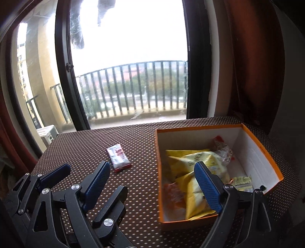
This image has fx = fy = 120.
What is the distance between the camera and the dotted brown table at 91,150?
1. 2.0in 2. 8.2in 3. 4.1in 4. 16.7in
4. 16.7in
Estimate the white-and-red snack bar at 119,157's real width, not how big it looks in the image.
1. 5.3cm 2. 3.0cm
1. 5.3cm
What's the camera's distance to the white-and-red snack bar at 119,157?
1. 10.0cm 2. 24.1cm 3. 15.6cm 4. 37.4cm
4. 37.4cm
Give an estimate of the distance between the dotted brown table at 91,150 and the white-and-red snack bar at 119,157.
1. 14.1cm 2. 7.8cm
1. 14.1cm
